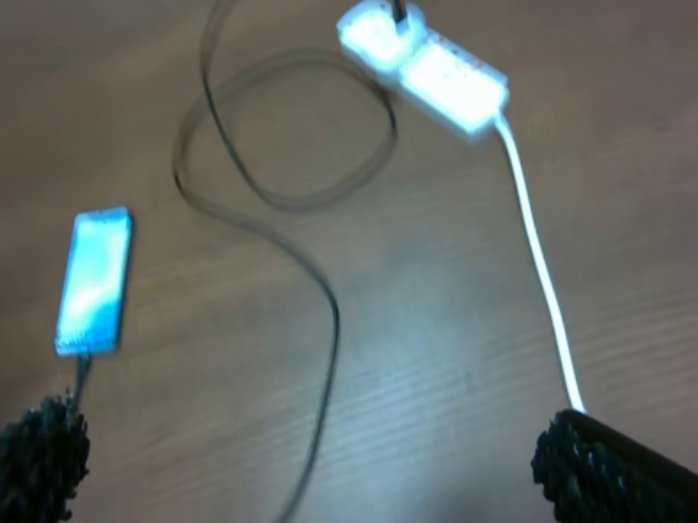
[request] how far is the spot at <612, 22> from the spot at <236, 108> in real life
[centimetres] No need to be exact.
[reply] approx. 42 centimetres
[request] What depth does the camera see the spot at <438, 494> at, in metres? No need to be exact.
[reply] approx. 0.38 metres
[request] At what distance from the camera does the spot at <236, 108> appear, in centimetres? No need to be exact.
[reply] approx. 56 centimetres
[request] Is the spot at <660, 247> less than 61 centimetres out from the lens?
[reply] yes
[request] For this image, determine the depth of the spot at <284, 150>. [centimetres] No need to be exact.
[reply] approx. 52 centimetres
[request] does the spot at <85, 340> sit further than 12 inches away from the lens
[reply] yes
